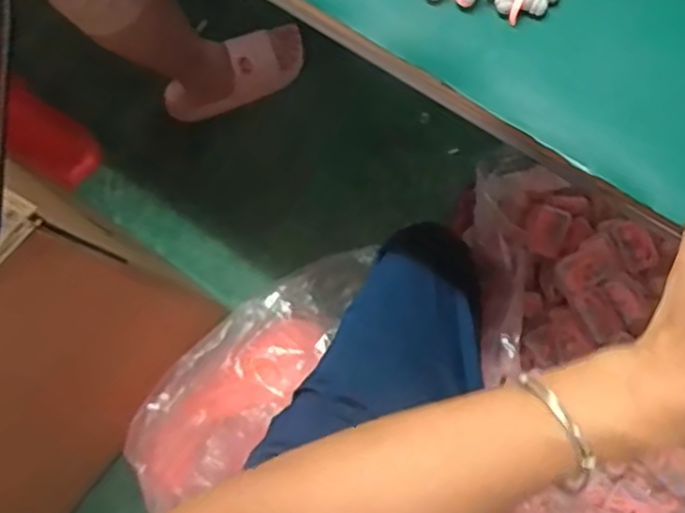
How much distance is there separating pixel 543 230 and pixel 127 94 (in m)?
0.817

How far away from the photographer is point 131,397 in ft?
3.175

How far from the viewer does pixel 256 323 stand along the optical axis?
3.384 ft

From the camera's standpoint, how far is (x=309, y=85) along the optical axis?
3.702 feet

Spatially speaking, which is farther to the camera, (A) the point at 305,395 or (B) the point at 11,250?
(B) the point at 11,250

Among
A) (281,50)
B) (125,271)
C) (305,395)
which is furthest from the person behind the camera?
(281,50)

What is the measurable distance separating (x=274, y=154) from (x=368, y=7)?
73.4cm

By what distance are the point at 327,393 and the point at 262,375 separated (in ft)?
1.389

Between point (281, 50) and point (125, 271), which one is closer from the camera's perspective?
point (125, 271)

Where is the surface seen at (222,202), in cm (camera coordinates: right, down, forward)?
(-17.7, -8.9, 112.8)

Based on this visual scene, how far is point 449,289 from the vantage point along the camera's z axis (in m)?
0.630

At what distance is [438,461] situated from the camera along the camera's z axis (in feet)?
1.071

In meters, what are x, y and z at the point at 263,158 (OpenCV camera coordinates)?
(-0.118, -0.160, 1.131)

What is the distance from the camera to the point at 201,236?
3.745 ft

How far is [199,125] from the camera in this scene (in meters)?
1.206

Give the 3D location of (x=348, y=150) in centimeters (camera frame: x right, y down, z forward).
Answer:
(1.2, -17.5, 112.8)

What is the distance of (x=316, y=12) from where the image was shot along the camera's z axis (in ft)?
1.331

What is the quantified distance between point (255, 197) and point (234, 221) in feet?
0.158

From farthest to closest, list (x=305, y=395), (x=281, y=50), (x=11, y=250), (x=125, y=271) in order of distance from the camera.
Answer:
(x=281, y=50) → (x=125, y=271) → (x=11, y=250) → (x=305, y=395)

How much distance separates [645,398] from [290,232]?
867mm

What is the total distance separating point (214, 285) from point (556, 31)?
0.839m

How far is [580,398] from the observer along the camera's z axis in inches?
12.54
